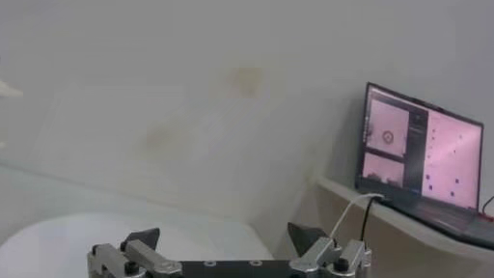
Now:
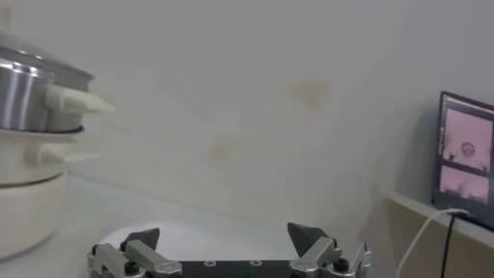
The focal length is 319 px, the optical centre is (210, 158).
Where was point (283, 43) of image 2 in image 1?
[219, 30]
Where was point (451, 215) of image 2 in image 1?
[368, 199]
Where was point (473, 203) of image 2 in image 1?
[390, 187]
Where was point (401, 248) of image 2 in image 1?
[330, 229]
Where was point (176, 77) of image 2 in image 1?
[108, 61]
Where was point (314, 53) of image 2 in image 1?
[250, 41]
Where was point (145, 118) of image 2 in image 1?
[75, 103]
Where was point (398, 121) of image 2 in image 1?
[329, 110]
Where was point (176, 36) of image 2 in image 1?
[107, 17]
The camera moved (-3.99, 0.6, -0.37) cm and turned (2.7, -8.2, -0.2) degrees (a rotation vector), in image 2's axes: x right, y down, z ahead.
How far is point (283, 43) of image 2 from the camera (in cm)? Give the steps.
In image 1: (219, 30)
Lens distortion: small
Without the rotation = (219, 30) rotated by (-2.7, 8.2, 0.2) degrees = (265, 46)
Parallax in x = 265 - 283 = -18 px
Pixels from centre = 265 - 210 = 55 px
Depth = (focal length * move right - pixels from centre * move ahead) / parallax = (319 * (-3.99) - 55 * (-0.37)) / (-18) = (-1272.81 - (-20.35)) / (-18) = -1252.46 / (-18) = 69.6 cm
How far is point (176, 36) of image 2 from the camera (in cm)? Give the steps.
In image 1: (107, 17)
Lens distortion: small
Without the rotation = (107, 17) rotated by (-2.7, 8.2, 0.2) degrees = (157, 39)
Parallax in x = 157 - 176 = -19 px
Pixels from centre = 157 - 210 = -53 px
Depth = (focal length * move right - pixels from centre * move ahead) / parallax = (319 * (-3.99) - (-53) * (-0.37)) / (-19) = (-1272.81 - 19.61) / (-19) = -1292.42 / (-19) = 68.0 cm
